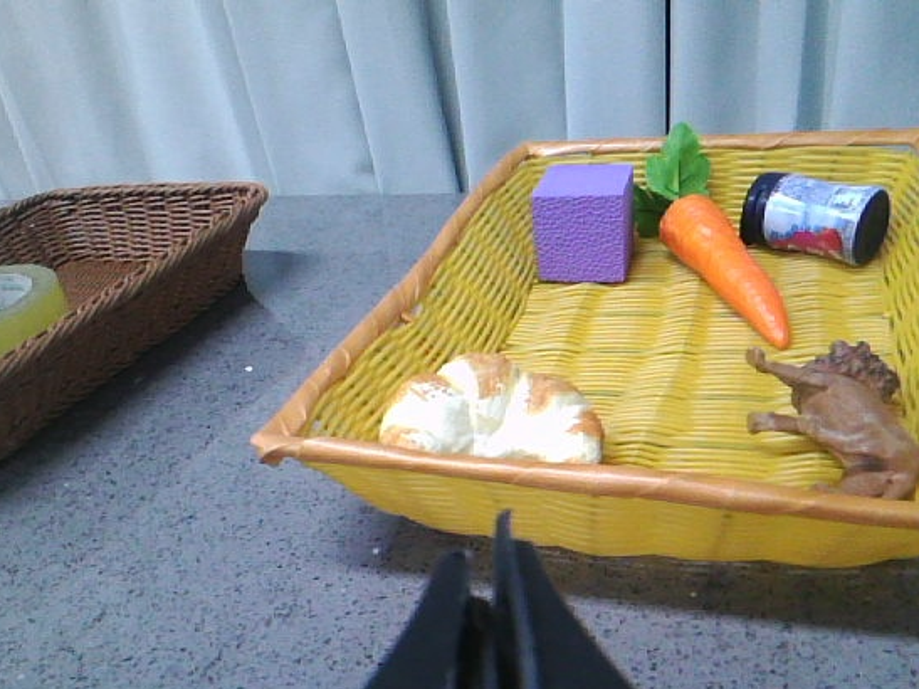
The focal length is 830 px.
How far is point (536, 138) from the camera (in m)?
0.753
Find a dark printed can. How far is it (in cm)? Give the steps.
Pixel: (793, 210)
Opposite edges: (809, 251), (822, 180)
Span in the image = √((822 - 809)² + (251 - 180)²) = 72 px
True span ≈ 4.4 cm
Distance = focal length × true span / span in the image = 830 × 4.4 / 72 = 50.7 cm
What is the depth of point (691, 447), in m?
0.393
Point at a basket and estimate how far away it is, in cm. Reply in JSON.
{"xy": [686, 486], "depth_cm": 27.7}
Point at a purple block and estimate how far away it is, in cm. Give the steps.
Pixel: (582, 202)
Opposite edges: (582, 165), (582, 281)
Span in the image = 281 - 165 = 116 px
True span ≈ 7.8 cm
Distance = focal length × true span / span in the image = 830 × 7.8 / 116 = 55.8 cm
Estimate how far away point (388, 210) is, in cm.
77.4
